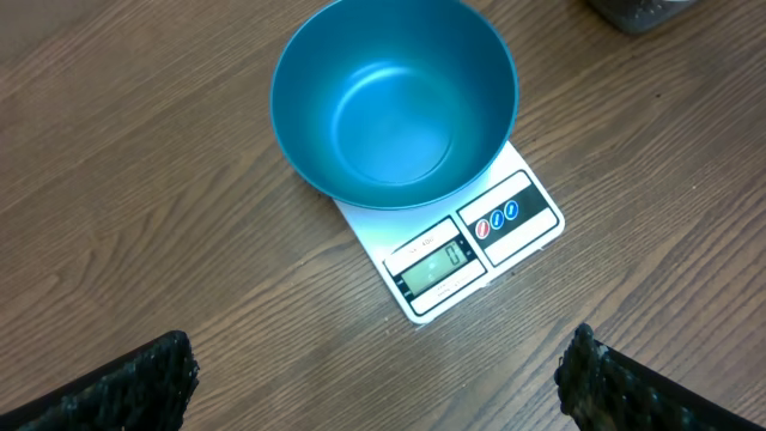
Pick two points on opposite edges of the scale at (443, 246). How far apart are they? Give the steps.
Real size: about 15.2 cm
Edges: (375, 266), (530, 170)
Size in pixels = sqrt((530 - 375)^2 + (266 - 170)^2) = 182 px
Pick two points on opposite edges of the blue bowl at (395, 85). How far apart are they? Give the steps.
Real size: about 16.6 cm
Edges: (271, 104), (517, 104)
Size in pixels = 517 - 271 = 246 px
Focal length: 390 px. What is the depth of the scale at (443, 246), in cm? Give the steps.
Depth = focal length * real size / size in pixels = 390 * 15.2 / 182 = 32.6 cm
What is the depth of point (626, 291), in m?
0.316
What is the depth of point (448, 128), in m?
0.324
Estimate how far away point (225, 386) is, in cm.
32.1
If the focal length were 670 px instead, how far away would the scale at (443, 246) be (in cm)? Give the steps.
Depth = focal length * real size / size in pixels = 670 * 15.2 / 182 = 56.0 cm
